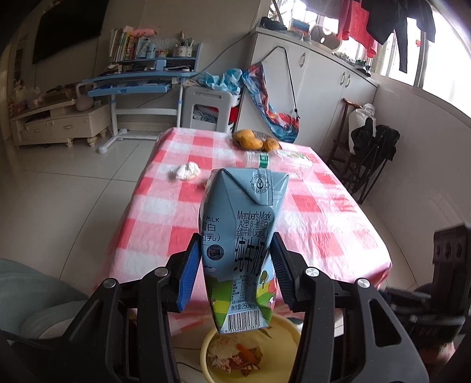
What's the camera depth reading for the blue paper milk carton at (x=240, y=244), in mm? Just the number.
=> 103
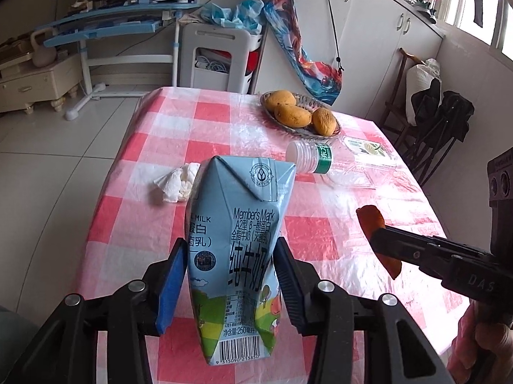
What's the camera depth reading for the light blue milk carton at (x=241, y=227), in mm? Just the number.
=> 100
